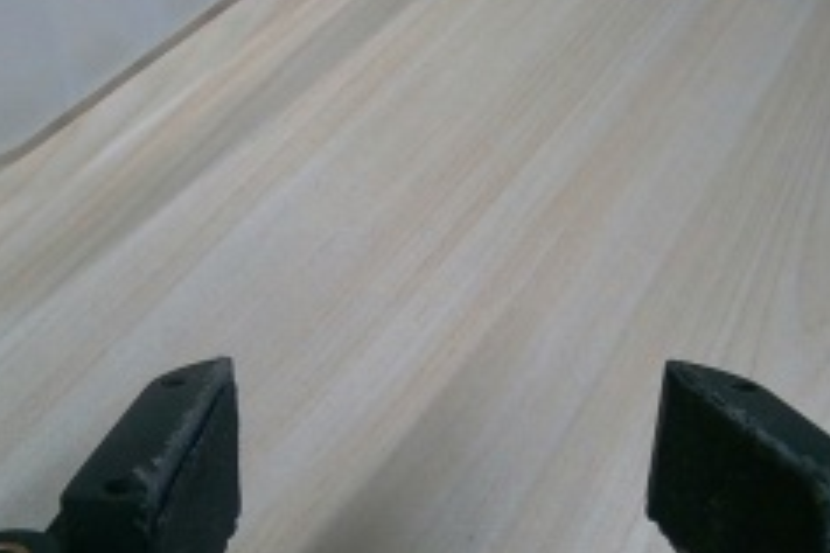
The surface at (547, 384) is 0 mm above the table.
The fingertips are 39 mm off the table.
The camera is 142 mm above the table.
